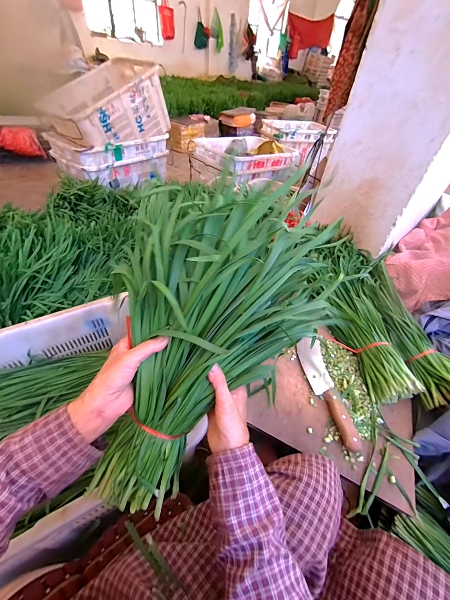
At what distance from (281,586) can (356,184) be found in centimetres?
85.3

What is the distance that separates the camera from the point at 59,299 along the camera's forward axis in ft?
2.478

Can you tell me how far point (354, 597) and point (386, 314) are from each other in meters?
0.538

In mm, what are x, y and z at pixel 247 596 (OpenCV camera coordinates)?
(23, 304, 258)

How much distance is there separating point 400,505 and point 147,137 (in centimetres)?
199.3

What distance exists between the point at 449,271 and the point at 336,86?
68.1cm

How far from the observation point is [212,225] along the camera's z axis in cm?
32.4

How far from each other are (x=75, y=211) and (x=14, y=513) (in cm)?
104.6

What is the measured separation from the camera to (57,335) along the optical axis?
694 mm

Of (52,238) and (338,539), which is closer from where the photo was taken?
(338,539)

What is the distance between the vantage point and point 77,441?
284 millimetres

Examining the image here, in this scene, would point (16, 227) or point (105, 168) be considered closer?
point (16, 227)

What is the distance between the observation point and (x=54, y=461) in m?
0.273

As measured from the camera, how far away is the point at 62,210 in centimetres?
101.3

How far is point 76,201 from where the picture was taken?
1025mm

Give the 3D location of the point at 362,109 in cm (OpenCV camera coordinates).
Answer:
(35.8, -49.6, 65.9)

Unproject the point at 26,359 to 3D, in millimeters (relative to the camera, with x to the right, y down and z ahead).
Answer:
(-539, 161, 686)

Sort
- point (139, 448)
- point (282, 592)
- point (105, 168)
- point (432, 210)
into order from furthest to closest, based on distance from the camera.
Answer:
point (105, 168) > point (432, 210) > point (139, 448) > point (282, 592)

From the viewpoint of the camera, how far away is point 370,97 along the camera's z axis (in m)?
0.636

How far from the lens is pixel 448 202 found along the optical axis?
105.3 cm

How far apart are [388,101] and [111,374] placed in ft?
2.769

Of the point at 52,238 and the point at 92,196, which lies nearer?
the point at 52,238

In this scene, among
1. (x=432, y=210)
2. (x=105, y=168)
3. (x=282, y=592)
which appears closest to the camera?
(x=282, y=592)
